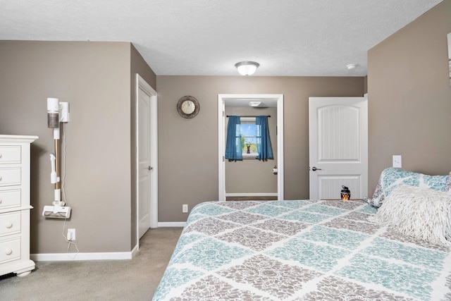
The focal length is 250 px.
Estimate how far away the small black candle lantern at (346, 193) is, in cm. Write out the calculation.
Endpoints: (344, 185), (344, 200)
Physical span ~ 16.9 cm
Span in the image = 200 - 185 = 15 px
Depth = focal length * physical span / span in the image = 250 * 16.9 / 15 = 281.7 cm
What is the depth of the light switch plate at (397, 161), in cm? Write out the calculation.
Endpoints: (397, 154), (397, 168)
Physical span ~ 12.8 cm
Span in the image = 168 - 154 = 14 px
Depth = focal length * physical span / span in the image = 250 * 12.8 / 14 = 228.6 cm
